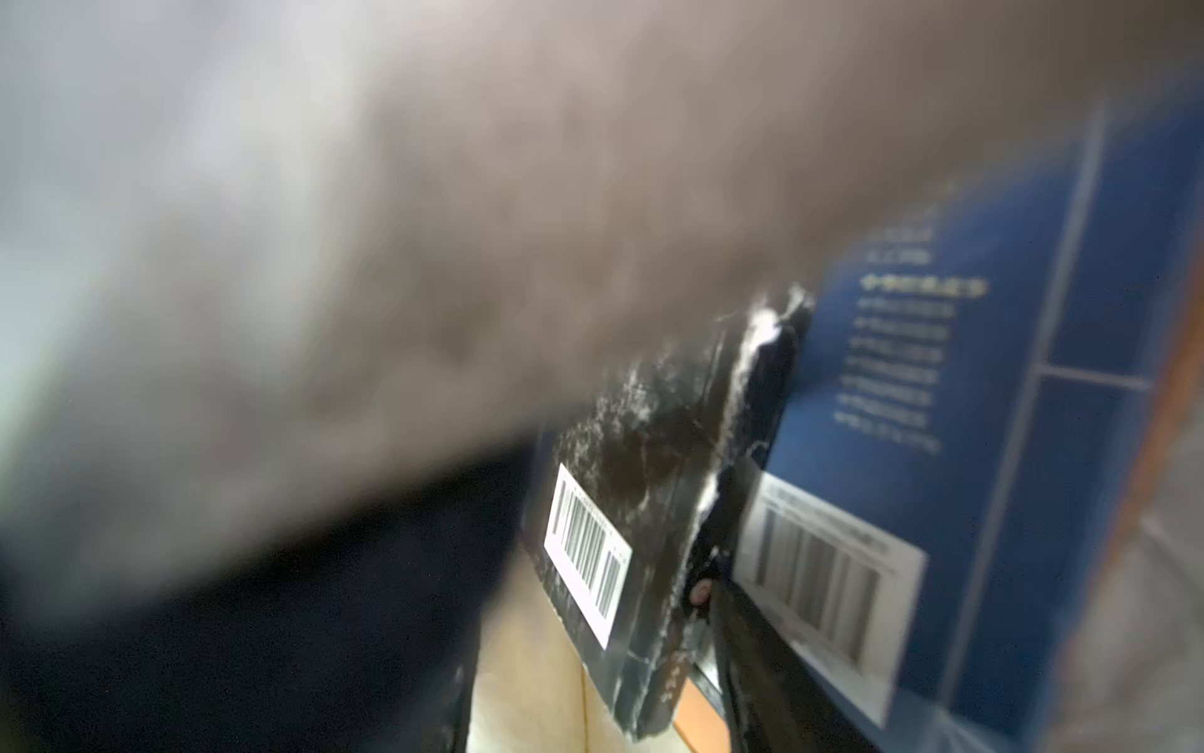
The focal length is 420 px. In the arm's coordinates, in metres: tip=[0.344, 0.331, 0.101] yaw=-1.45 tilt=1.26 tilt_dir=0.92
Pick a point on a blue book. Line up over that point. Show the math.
Blue book: pixel (977, 404)
Where the gripper would land: (630, 605)
Offset right in the image ~ 0.062 m
Offset up in the image ~ 0.037 m
Image right, in the arm's axes = (cos(yaw), sin(yaw)) = (cos(-1.45), sin(-1.45)) = (0.121, -0.993)
Image up, in the arm's axes = (-sin(yaw), cos(yaw)) = (0.993, 0.121)
Move = offset right * image right + offset up * image up = 0.062 * (0.121, -0.993) + 0.037 * (0.993, 0.121) = (0.044, -0.057) m
New position = tip + move = (0.344, 0.331) + (0.044, -0.057) = (0.388, 0.274) m
Length of the move = sqrt(0.044**2 + (-0.057)**2) = 0.072 m
Already lined up (within 0.02 m)? 0.072 >= 0.02, so no
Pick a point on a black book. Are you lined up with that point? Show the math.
Black book: pixel (650, 507)
Where the gripper would land: (630, 605)
Offset right in the image ~ 0.007 m
Offset up in the image ~ 0.020 m
Image right, in the arm's axes = (cos(yaw), sin(yaw)) = (cos(-1.45), sin(-1.45)) = (0.121, -0.993)
Image up, in the arm's axes = (-sin(yaw), cos(yaw)) = (0.993, 0.121)
Move = offset right * image right + offset up * image up = 0.007 * (0.121, -0.993) + 0.020 * (0.993, 0.121) = (0.021, -0.005) m
New position = tip + move = (0.344, 0.331) + (0.021, -0.005) = (0.365, 0.326) m
Length of the move = sqrt(0.021**2 + (-0.005)**2) = 0.022 m
Lined up (within 0.02 m)? 0.022 >= 0.02, so no
